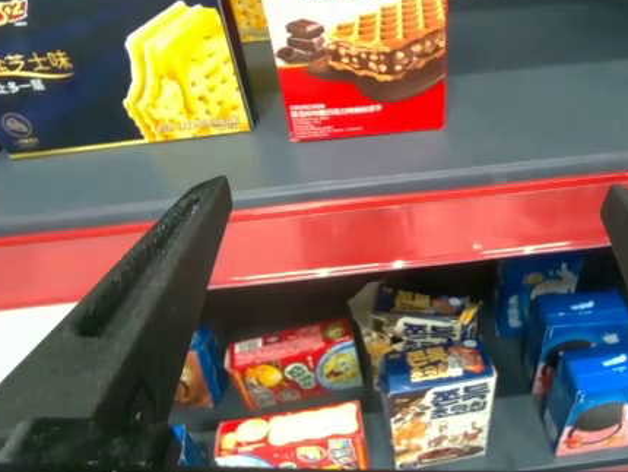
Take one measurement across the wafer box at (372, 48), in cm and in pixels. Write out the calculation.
Physical span ≈ 9.6 cm
Edges: (272, 48), (447, 48)
Apparent span = 447 - 272 = 175 px
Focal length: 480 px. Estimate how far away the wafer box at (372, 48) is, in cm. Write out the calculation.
Distance from the camera = focal length * physical span / apparent span = 480 * 9.6 / 175 = 26.3 cm
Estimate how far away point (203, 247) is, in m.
0.109
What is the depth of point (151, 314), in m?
0.083
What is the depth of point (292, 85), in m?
0.274
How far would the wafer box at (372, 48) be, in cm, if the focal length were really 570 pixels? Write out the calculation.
Distance from the camera = focal length * physical span / apparent span = 570 * 9.6 / 175 = 31.3 cm
